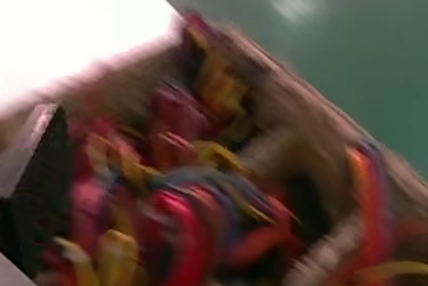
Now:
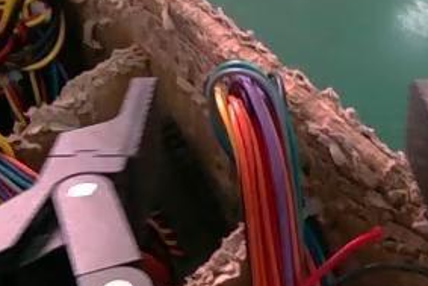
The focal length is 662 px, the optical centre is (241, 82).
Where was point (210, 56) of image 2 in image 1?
[341, 136]
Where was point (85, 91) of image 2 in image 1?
[268, 151]
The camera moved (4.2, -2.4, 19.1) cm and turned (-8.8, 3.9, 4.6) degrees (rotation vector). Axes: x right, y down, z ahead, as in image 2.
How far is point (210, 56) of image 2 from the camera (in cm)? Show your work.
Match in image 1: (341, 136)
Lens distortion: small
With the camera's turn undone = (341, 136) rotated by (8.8, -3.9, -4.6) degrees = (295, 28)
Parallax in x = 295 - 210 = 85 px
Pixels from centre = 295 - 241 = 54 px
Depth = (focal length · move right - pixels from centre · move ahead) / parallax = (662 · 4.2 - 54 · 19.1) / 85 = (2780.4 - 1031.4) / 85 = 1749 / 85 = 20.6 cm
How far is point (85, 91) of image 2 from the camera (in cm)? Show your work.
Match in image 1: (268, 151)
Lens distortion: small
With the camera's turn undone = (268, 151) rotated by (8.8, -3.9, -4.6) degrees = (224, 49)
Parallax in x = 224 - 85 = 139 px
Pixels from centre = 224 - 241 = -17 px
Depth = (focal length · move right - pixels from centre · move ahead) / parallax = (662 · 4.2 - (-17) · 19.1) / 139 = (2780.4 - (-324.7)) / 139 = 3105.1 / 139 = 22.3 cm
